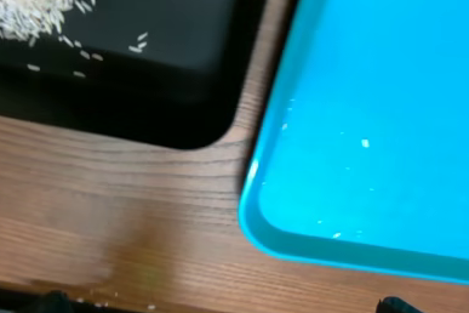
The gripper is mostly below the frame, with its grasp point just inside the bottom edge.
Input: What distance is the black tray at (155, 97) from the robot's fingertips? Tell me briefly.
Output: Distance is 6.3 inches.
